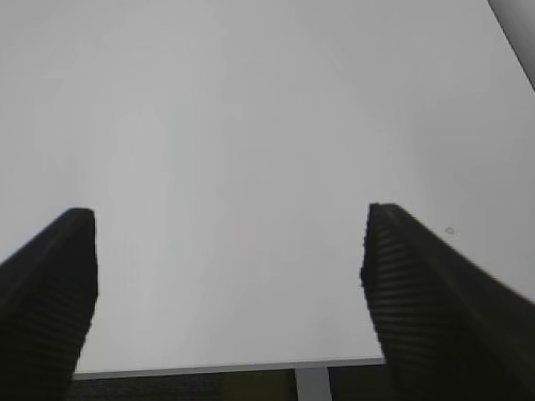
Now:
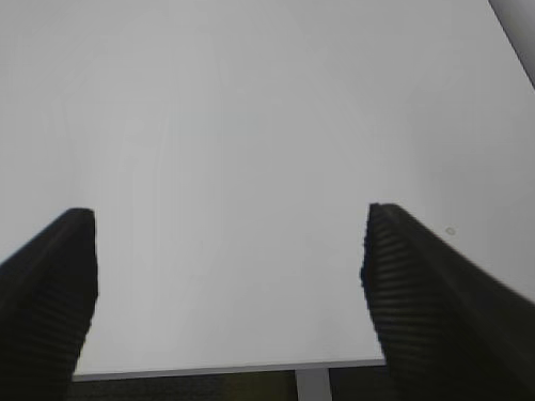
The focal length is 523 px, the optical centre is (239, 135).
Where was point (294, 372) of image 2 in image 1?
[293, 371]
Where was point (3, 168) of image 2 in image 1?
[4, 168]
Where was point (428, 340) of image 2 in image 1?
on the gripper
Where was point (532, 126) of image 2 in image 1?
[531, 127]
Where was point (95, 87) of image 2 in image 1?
[95, 87]
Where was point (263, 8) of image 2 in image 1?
[263, 8]
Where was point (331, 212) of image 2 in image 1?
[331, 212]
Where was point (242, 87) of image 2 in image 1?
[242, 87]
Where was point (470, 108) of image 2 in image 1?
[469, 109]
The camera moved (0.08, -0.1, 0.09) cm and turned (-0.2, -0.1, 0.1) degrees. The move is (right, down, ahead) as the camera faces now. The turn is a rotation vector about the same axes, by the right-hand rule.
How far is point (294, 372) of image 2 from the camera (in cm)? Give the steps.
In image 1: (293, 371)
Lens distortion: small
With the camera's turn undone = (293, 371) rotated by (0.2, 0.1, -0.1) degrees = (294, 369)
Shift in y = 369 − 372 = -3 px, too small to triangulate
Estimated depth ≈ 37.5 cm
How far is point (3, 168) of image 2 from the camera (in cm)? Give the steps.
In image 1: (4, 168)
Lens distortion: small
With the camera's turn undone = (4, 168) rotated by (0.2, 0.1, -0.1) degrees = (5, 167)
Shift in x = 5 − 3 = 2 px, too small to triangulate
Estimated depth ≈ 39.4 cm
